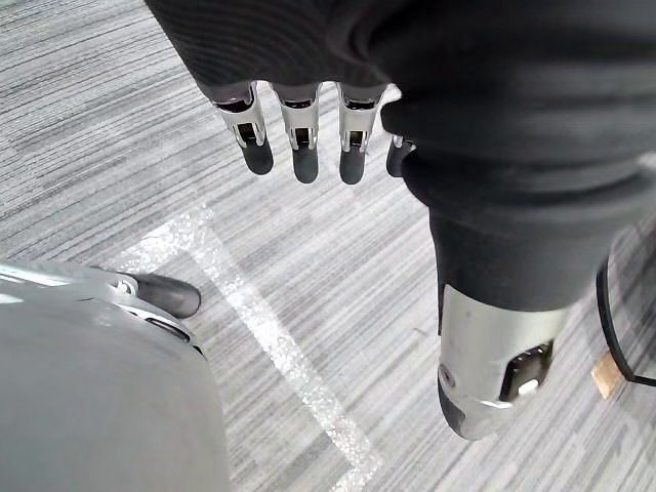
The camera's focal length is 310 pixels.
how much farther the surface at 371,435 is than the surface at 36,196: 19.7 centimetres
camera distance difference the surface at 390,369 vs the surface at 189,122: 14.4 centimetres
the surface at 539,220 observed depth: 5.4 centimetres
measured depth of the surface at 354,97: 13.7 centimetres
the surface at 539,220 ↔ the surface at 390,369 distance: 66.6 centimetres
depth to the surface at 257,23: 6.7 centimetres
